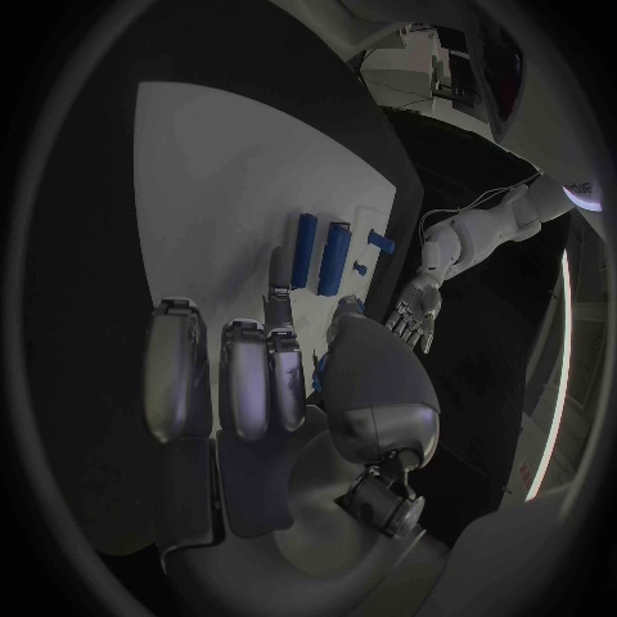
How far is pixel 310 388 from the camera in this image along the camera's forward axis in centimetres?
37.6

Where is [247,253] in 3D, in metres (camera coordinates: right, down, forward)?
(-0.045, -0.035, 0.132)

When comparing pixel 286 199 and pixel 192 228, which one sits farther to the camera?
pixel 286 199

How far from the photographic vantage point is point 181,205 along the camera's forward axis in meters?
0.082

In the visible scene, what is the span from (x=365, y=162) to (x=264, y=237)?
0.561ft

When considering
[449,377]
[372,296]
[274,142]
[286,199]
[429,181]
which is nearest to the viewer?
[274,142]

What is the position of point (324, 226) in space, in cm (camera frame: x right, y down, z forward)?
(2.0, -6.4, 16.3)

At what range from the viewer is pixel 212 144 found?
8.0cm

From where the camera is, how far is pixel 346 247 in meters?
0.174

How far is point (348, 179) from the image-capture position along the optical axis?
18.4cm

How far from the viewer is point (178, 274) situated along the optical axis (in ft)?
0.317

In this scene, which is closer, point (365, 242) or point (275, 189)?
point (275, 189)

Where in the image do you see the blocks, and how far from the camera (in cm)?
[334, 260], 17.6 cm

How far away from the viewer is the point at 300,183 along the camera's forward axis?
139mm

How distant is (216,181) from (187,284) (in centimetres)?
5.9

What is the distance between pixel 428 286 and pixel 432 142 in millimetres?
1125

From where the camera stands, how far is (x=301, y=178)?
5.43 inches

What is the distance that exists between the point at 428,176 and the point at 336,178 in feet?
3.877
